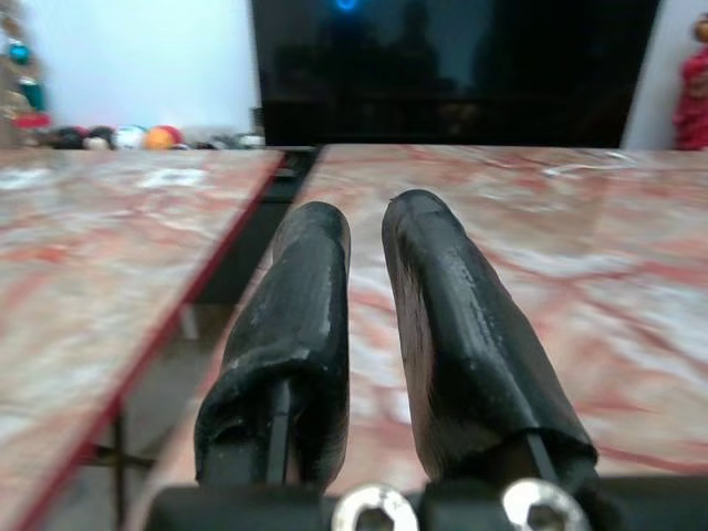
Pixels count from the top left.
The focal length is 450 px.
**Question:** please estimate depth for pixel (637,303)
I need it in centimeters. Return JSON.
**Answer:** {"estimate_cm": 43.7}

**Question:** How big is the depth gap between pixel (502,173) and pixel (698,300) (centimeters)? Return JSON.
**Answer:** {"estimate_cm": 41.5}

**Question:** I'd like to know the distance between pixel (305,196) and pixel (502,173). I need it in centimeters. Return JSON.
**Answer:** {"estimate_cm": 39.5}

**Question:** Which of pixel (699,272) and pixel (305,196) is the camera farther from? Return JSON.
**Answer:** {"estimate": "pixel (305,196)"}

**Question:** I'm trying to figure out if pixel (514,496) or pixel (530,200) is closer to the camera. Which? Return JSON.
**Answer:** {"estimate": "pixel (514,496)"}

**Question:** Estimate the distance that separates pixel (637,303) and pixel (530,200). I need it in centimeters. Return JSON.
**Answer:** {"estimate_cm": 31.3}

